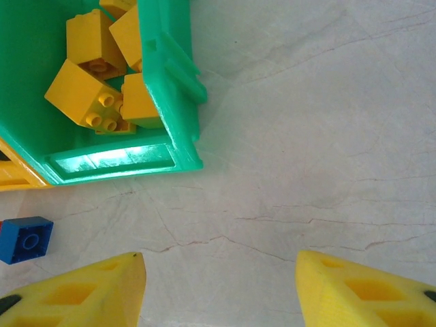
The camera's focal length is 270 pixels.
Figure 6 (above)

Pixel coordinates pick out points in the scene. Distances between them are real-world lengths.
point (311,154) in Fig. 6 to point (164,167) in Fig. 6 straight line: 9.6 centimeters
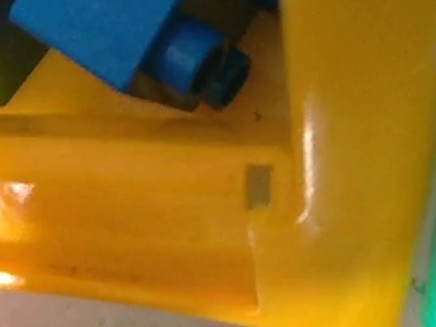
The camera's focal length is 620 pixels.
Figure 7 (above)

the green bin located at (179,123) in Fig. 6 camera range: 14.4 centimeters
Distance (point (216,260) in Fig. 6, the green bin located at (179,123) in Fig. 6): 10.3 centimeters
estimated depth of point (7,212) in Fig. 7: 6.9 centimeters
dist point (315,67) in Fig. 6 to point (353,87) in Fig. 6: 2.8 centimeters
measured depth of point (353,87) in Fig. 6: 17.0 centimeters
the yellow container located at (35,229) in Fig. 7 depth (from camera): 7.1 centimeters
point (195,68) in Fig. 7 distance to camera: 7.6 centimeters
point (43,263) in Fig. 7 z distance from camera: 7.6 centimeters
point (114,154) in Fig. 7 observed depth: 6.2 centimeters
